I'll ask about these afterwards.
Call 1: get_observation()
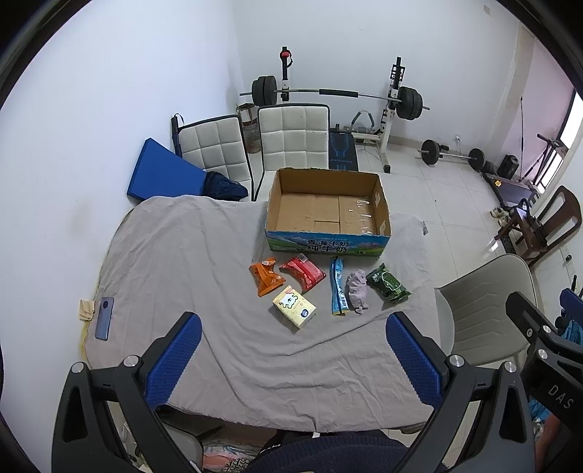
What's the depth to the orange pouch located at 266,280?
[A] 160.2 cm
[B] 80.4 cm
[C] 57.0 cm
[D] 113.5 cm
[C]
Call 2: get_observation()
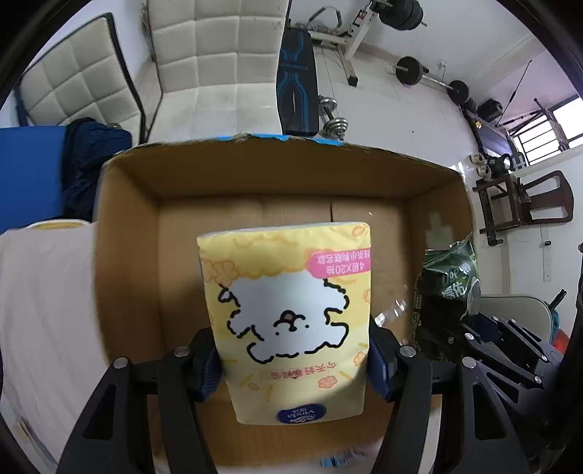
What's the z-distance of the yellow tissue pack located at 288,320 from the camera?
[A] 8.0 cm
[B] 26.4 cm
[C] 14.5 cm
[A]
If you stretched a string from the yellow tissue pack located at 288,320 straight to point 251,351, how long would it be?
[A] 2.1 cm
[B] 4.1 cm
[A]
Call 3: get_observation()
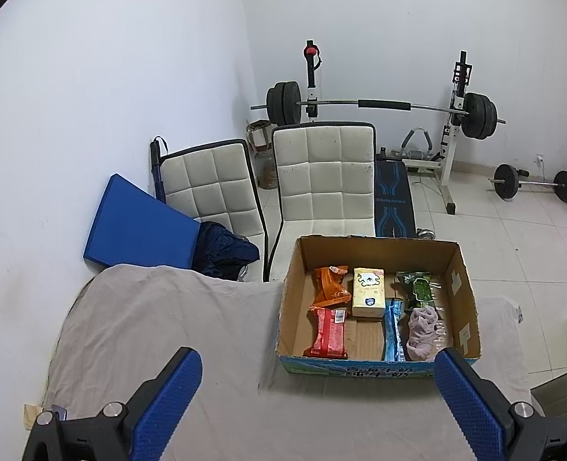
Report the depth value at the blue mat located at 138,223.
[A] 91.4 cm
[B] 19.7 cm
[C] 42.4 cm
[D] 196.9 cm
[A]
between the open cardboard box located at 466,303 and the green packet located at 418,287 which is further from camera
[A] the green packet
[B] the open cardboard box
[A]
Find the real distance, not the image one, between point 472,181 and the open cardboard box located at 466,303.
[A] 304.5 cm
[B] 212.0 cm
[B]
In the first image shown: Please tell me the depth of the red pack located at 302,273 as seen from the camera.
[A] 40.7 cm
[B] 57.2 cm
[B]
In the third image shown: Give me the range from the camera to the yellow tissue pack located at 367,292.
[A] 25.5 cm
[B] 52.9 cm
[B]
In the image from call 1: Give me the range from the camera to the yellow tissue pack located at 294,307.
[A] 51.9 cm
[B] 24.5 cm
[A]
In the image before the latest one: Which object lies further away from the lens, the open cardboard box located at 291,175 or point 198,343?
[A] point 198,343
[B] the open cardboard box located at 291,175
[B]
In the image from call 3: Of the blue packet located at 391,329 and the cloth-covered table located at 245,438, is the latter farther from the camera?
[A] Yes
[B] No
[B]
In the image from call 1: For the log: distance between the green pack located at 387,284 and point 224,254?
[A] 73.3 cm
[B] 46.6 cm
[B]
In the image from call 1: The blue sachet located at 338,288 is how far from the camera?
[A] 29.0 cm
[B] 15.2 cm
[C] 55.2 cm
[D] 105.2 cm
[C]
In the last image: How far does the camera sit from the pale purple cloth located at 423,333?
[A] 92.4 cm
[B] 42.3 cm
[B]
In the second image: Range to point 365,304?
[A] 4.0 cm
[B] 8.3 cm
[B]
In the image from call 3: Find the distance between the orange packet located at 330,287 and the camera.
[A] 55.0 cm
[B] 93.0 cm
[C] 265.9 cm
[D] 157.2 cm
[A]
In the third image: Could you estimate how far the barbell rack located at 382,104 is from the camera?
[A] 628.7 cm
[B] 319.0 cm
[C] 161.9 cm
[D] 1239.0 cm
[C]
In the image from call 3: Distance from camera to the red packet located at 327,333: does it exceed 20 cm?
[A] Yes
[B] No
[A]
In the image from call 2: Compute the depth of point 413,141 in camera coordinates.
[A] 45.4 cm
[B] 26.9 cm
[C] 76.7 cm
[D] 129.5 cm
[D]
